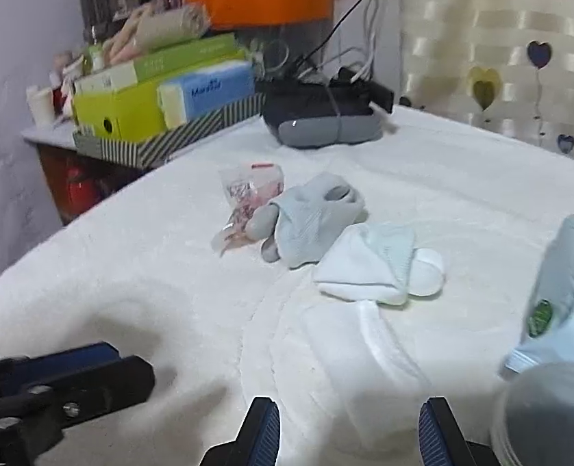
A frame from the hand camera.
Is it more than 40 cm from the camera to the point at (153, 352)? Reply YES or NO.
NO.

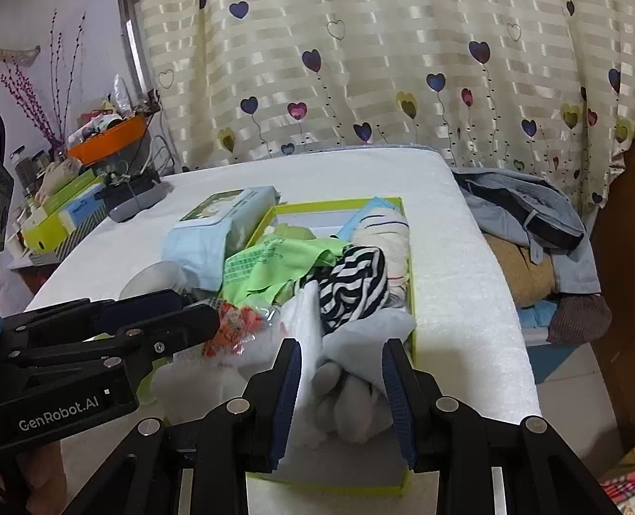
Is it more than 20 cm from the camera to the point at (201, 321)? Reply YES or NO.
NO.

